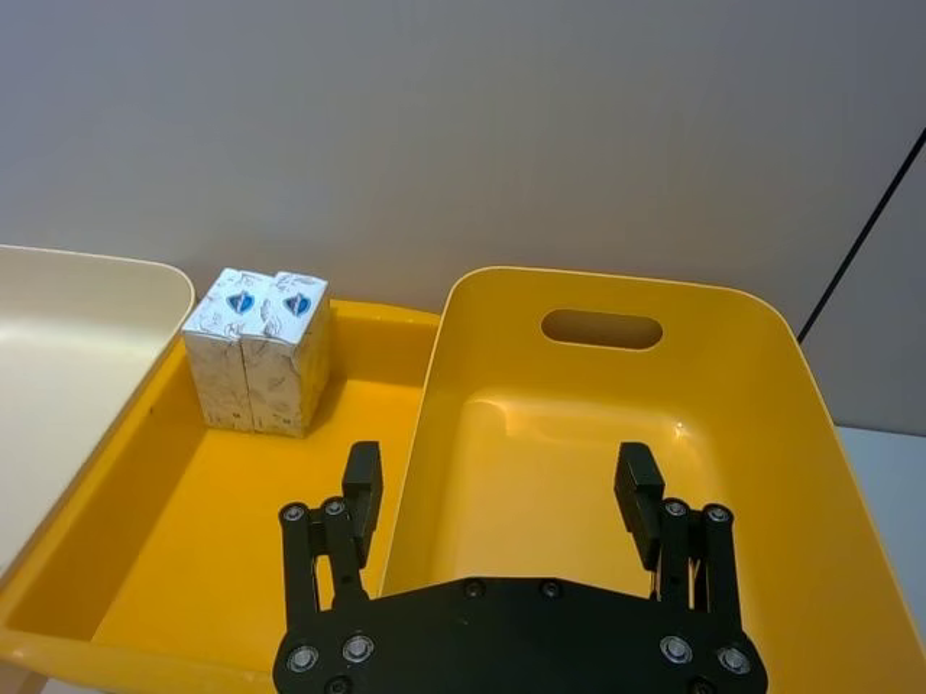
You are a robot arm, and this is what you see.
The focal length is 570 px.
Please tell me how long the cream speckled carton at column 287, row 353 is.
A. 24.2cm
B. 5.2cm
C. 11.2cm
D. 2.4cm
C
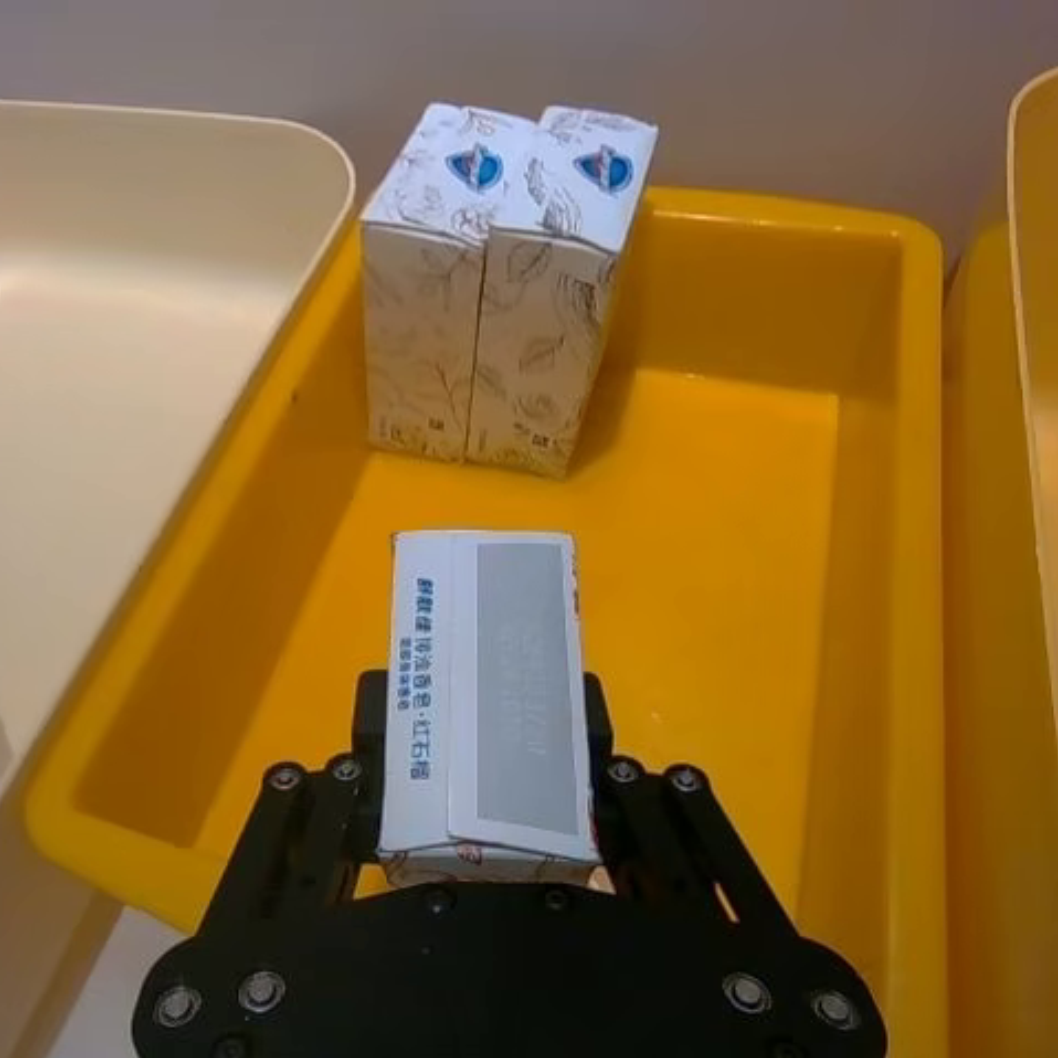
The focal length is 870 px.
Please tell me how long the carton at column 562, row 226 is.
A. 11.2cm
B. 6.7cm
A
